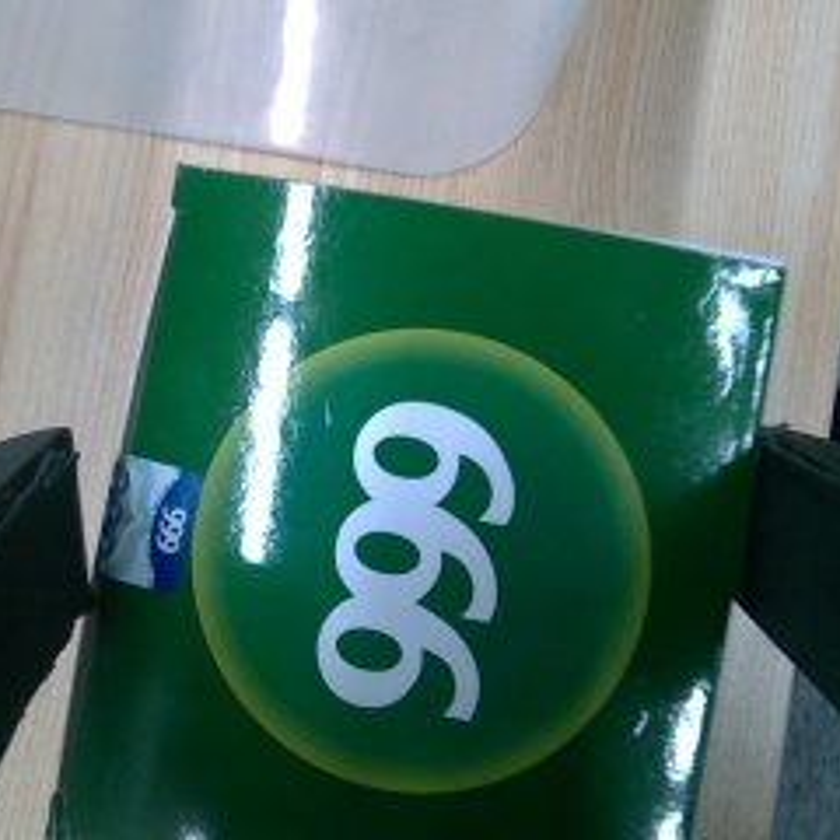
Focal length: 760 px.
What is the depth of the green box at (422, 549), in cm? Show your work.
True size ≈ 6.6 cm
Endpoints: (112, 498), (730, 601)
Size in the image = √((730 - 112)² + (601 - 498)²) = 627 px
Distance from the camera = focal length · true size / size in the image = 760 · 6.6 / 627 = 8.0 cm
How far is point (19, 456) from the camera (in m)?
0.083
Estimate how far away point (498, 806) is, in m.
0.086
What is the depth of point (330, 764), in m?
0.080
